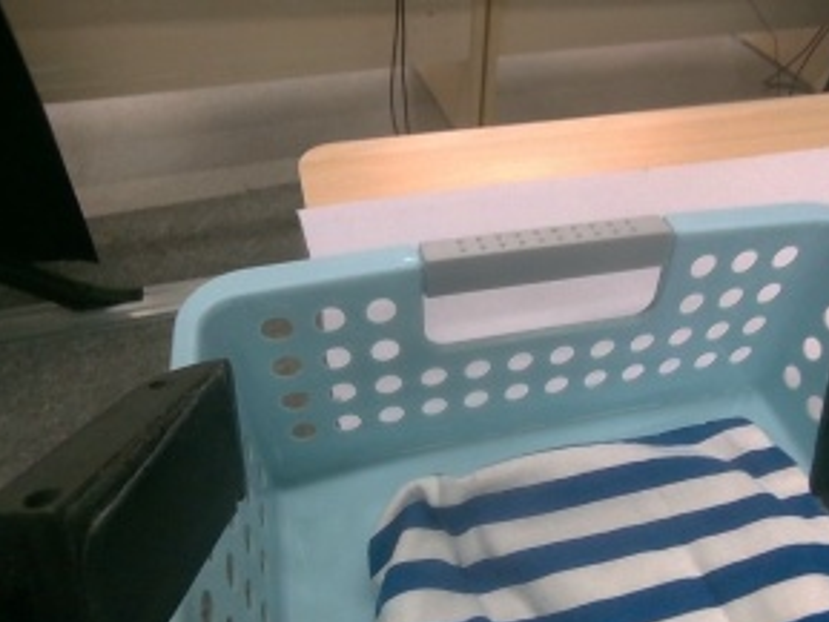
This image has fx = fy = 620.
Operator: Placing a thin print of this photo face up on a lightbox and looking down, which side would the grey handle appear on: right or left?
Robot: Right
Operator: Was the camera aimed too far left to have the grey handle centred?
Robot: Yes
Operator: To group a napkin with the cloth at 643,563, which side of the photo, right or left, should it be placed on?
Robot: Right
